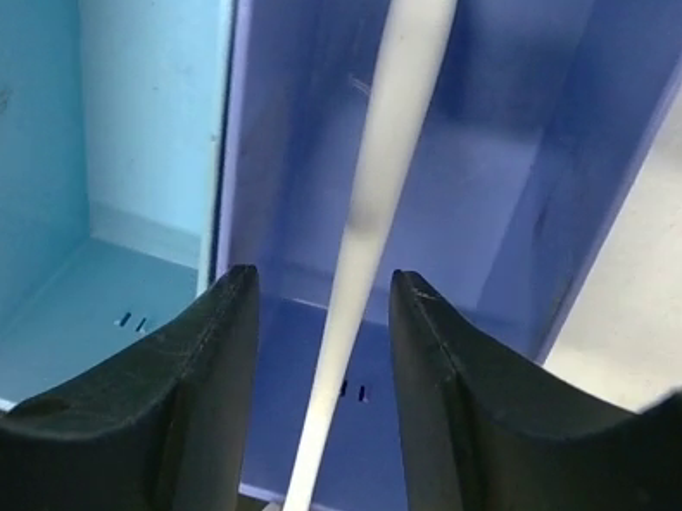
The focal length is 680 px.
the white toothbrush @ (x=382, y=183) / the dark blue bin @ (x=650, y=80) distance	69 millimeters
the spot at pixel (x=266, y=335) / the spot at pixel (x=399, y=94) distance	105 millimeters
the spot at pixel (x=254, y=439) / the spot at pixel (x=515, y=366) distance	127 millimeters
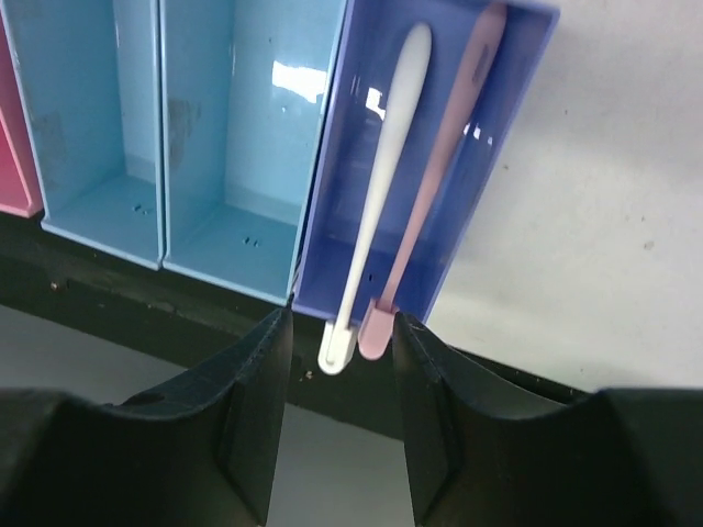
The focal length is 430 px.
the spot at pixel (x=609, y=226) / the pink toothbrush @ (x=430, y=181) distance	127 millimeters
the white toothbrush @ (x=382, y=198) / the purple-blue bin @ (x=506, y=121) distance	73 millimeters
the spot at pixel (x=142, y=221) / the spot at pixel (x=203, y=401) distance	231 millimeters
